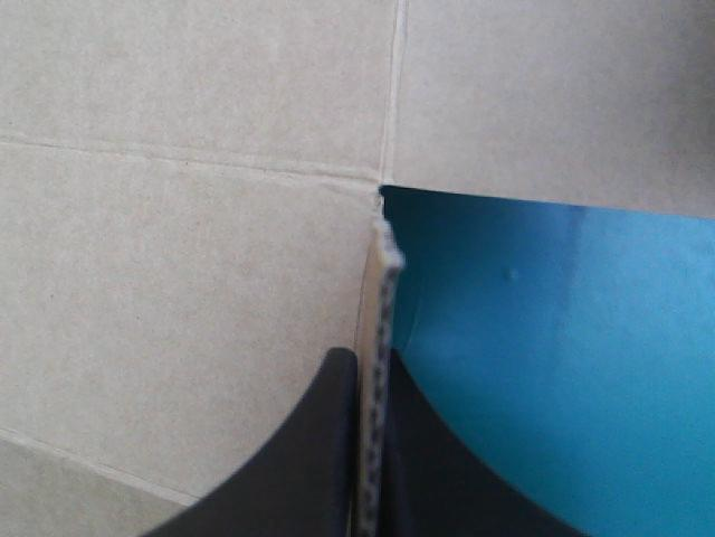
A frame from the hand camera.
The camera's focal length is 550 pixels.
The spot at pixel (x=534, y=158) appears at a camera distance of 20 centimeters.
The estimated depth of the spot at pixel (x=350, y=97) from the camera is 20 centimeters.
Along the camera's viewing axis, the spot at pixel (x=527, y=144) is 20 centimeters out.
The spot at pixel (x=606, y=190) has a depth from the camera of 19 centimeters.
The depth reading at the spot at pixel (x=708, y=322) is 19 centimeters.
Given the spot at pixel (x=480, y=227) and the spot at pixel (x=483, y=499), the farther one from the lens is the spot at pixel (x=480, y=227).
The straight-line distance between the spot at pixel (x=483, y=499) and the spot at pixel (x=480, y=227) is 15 centimeters.
